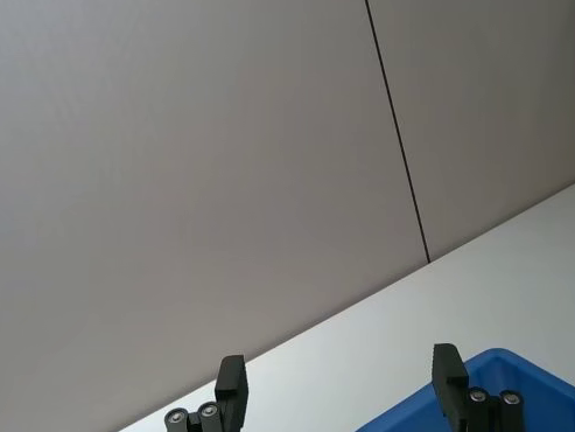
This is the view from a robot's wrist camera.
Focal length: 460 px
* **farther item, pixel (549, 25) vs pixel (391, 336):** pixel (549, 25)
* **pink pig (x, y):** not in this picture
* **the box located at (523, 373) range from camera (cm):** 31
